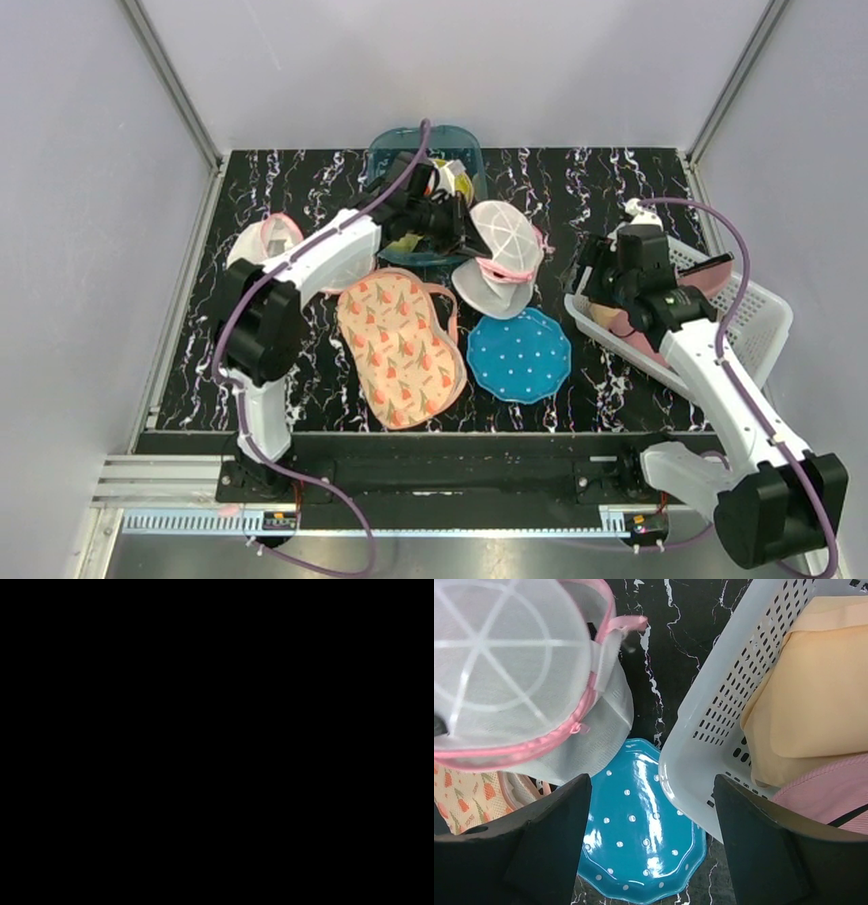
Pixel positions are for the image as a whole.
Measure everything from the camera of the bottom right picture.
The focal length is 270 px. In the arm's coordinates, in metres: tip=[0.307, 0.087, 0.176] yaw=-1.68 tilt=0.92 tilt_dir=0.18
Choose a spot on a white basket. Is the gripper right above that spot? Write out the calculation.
White basket: at (705, 742)
Going straight down, the gripper lands at: (678, 770)
Error right in the image ≈ 0.014 m
Error up in the image ≈ 0.021 m
Image right, in the arm's axes = (cos(yaw), sin(yaw)) = (cos(-1.68), sin(-1.68)) = (-0.109, -0.994)
Image up, in the arm's axes = (-sin(yaw), cos(yaw)) = (0.994, -0.109)
Move = error right * image right + error up * image up = 0.014 * (-0.109, -0.994) + 0.021 * (0.994, -0.109) = (0.019, -0.016) m
New position = tip + move = (0.307, 0.087) + (0.019, -0.016) = (0.326, 0.071) m
Length of the move = sqrt(0.019^2 + (-0.016)^2) = 0.025 m
Lined up (within 0.02 m)? 0.025 >= 0.02, so no
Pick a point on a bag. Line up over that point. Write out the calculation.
Bag: at (502, 661)
Going straight down, the gripper lands at: (678, 770)
Error right in the image ≈ -0.103 m
Error up in the image ≈ 0.076 m
Image right, in the arm's axes = (cos(yaw), sin(yaw)) = (cos(-1.68), sin(-1.68)) = (-0.109, -0.994)
Image up, in the arm's axes = (-sin(yaw), cos(yaw)) = (0.994, -0.109)
Move = error right * image right + error up * image up = -0.103 * (-0.109, -0.994) + 0.076 * (0.994, -0.109) = (0.087, 0.094) m
New position = tip + move = (0.307, 0.087) + (0.087, 0.094) = (0.394, 0.181) m
Length of the move = sqrt(0.087^2 + 0.094^2) = 0.128 m
Lined up already (within 0.02 m)? 0.128 >= 0.02, so no
